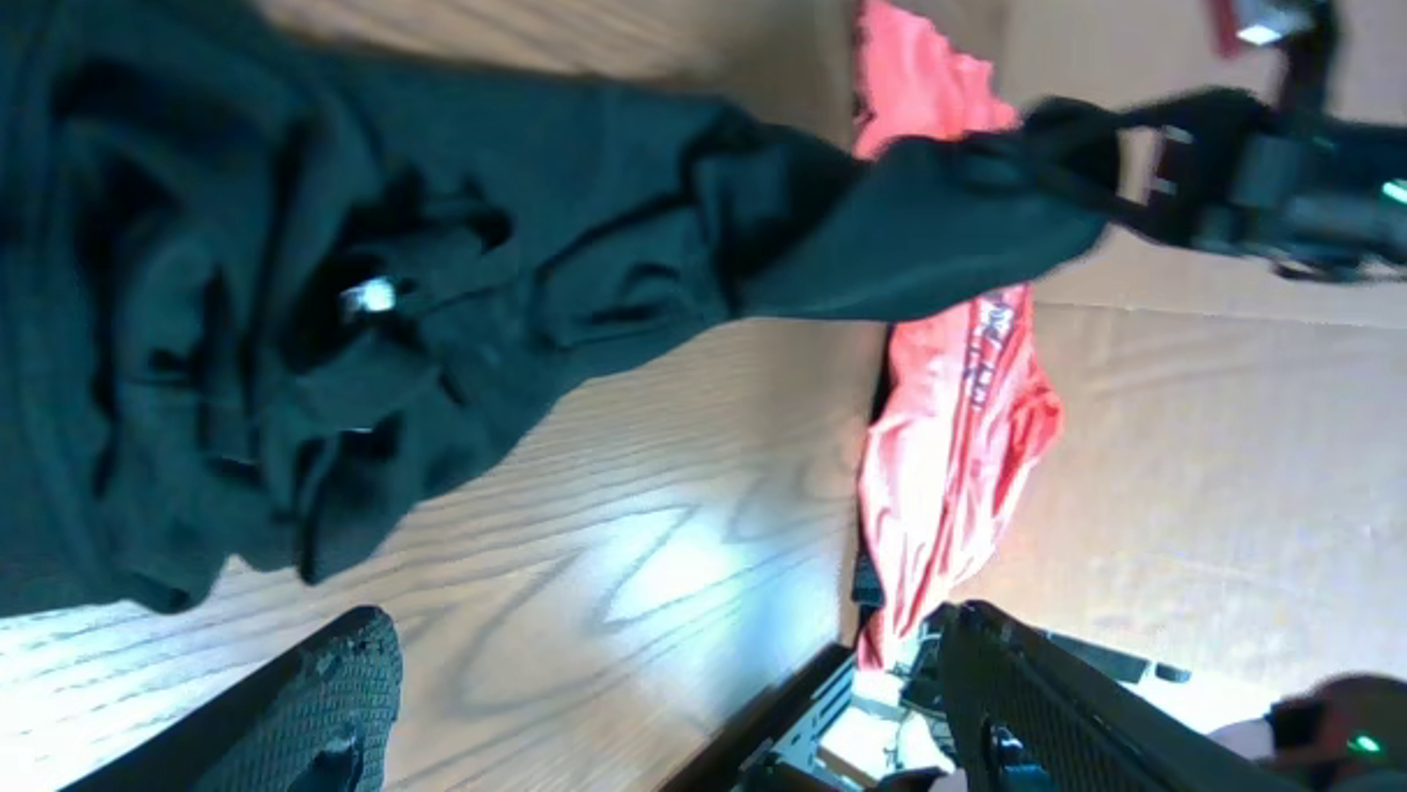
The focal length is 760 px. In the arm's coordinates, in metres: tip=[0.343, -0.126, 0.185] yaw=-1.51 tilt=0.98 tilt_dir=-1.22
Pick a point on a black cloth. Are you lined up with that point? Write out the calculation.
Black cloth: at (200, 170)
Spot straight below the gripper: (140, 430)
Error right in the image ≈ 0.023 m
Error up in the image ≈ 0.064 m
Image right, in the arm's axes = (cos(yaw), sin(yaw)) = (cos(-1.51), sin(-1.51)) = (0.061, -0.998)
Image up, in the arm's axes = (-sin(yaw), cos(yaw)) = (0.998, 0.061)
Move = error right * image right + error up * image up = 0.023 * (0.061, -0.998) + 0.064 * (0.998, 0.061) = (0.065, -0.019) m
Target = tip + move = (0.343, -0.126) + (0.065, -0.019) = (0.408, -0.145) m
Distance to move = sqrt(0.065^2 + (-0.019)^2) = 0.068 m
Lined up (within 0.02 m)? 0.068 >= 0.02, so no
